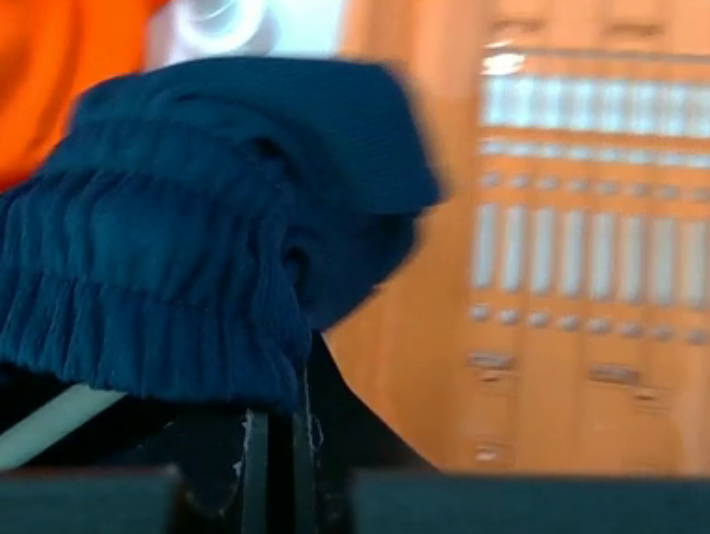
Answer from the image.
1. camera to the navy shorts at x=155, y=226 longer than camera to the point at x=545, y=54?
no
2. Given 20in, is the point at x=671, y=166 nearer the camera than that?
yes
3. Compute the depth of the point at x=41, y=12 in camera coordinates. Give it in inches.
That's 13.0in.
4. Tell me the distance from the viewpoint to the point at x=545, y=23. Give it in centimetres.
43.0cm from the camera.
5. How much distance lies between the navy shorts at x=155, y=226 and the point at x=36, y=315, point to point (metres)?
Just about 0.022m.
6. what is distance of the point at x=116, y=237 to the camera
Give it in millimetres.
About 105mm.
